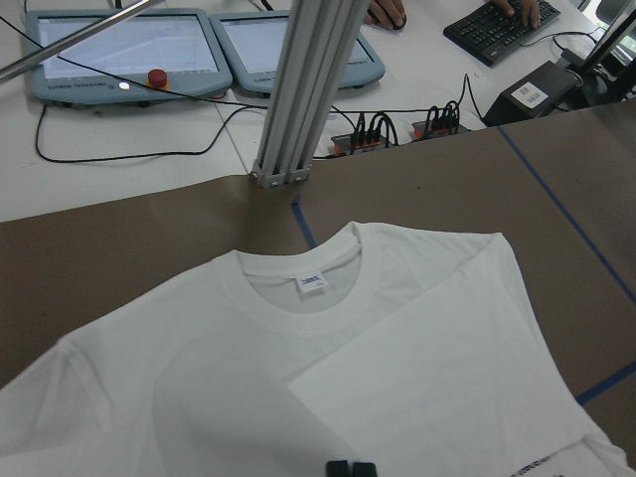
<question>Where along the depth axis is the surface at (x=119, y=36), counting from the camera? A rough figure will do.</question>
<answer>about 77 centimetres</answer>
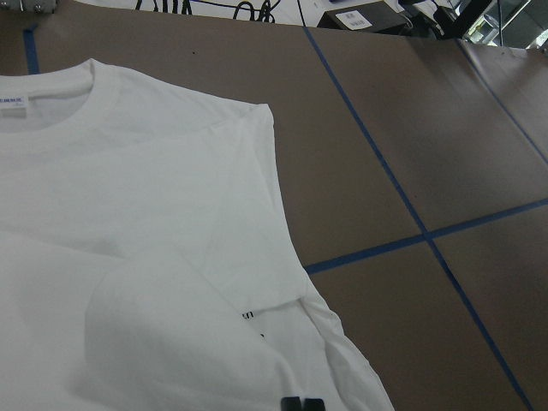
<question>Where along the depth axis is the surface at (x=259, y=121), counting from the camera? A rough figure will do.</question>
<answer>about 50 centimetres</answer>
